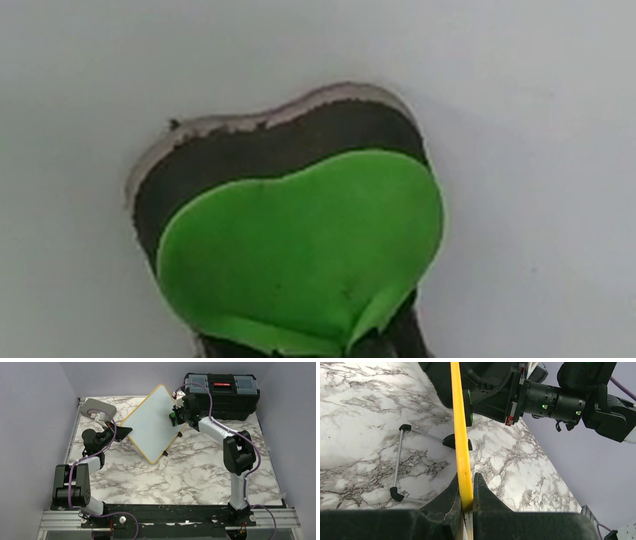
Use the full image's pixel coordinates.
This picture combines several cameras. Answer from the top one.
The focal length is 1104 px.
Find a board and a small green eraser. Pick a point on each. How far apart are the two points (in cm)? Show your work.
Board: pixel (609, 105), depth ≈ 14.8 cm
Small green eraser: pixel (301, 244), depth ≈ 13.1 cm
Difference in the image plane ≈ 4.4 cm
Depth difference = 14.8 − 13.1 = 1.7 cm
Straight-line distance = √(difference in the image plane² + depth difference²) = √(4.4² + 1.7²) = 4.7 cm
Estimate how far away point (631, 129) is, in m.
0.152
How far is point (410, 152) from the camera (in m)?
0.136
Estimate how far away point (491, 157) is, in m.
0.148
